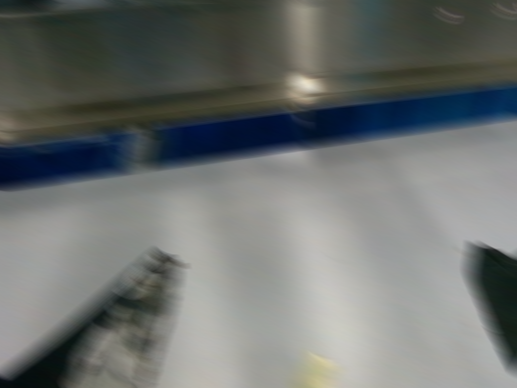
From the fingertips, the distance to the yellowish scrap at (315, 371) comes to 18.9 centimeters.
